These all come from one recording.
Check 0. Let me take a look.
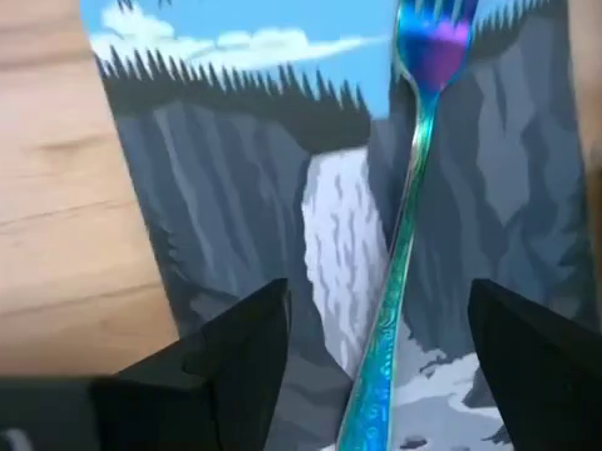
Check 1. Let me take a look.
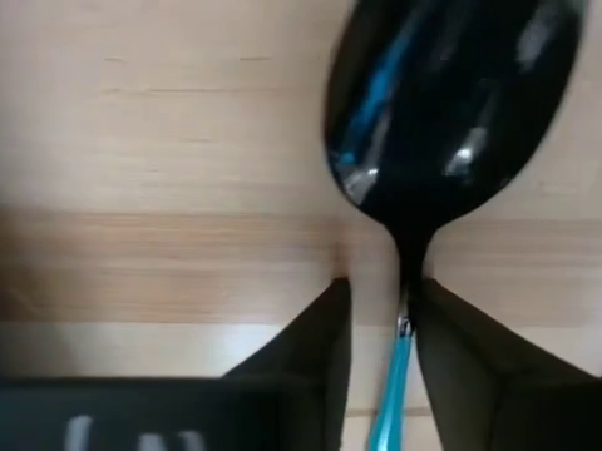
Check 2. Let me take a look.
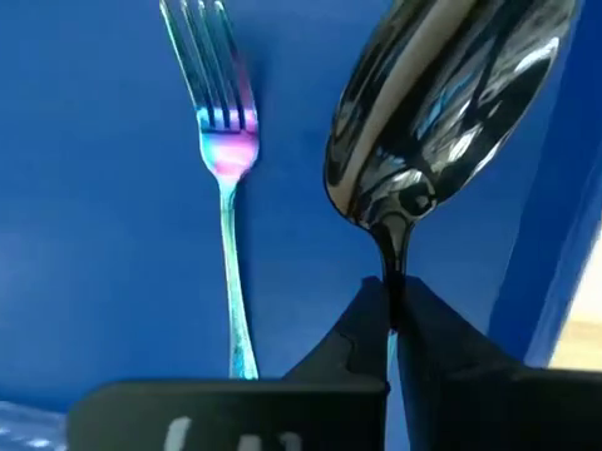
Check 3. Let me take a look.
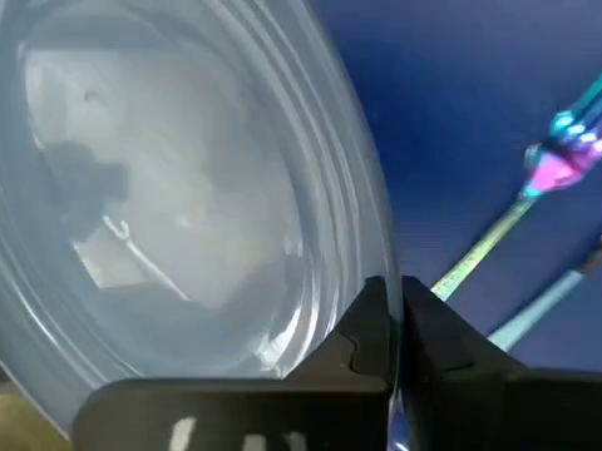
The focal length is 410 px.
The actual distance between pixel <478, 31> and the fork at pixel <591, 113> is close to 0.062 meters.
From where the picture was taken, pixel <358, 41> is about 0.212 meters away.
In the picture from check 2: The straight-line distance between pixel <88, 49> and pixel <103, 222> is 0.076 meters.
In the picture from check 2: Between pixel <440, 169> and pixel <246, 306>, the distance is 0.128 meters.
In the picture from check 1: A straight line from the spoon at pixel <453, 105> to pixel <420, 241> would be 0.029 meters long.
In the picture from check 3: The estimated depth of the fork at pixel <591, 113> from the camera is 0.164 meters.
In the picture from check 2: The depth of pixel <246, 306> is 0.199 meters.
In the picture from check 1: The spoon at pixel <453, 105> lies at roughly 0.071 meters from the camera.
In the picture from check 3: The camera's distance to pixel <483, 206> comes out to 0.202 meters.
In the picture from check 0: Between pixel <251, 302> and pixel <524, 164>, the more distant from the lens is pixel <524, 164>.
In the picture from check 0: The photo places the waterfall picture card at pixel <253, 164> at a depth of 0.135 meters.
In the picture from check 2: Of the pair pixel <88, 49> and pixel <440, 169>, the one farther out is pixel <88, 49>.
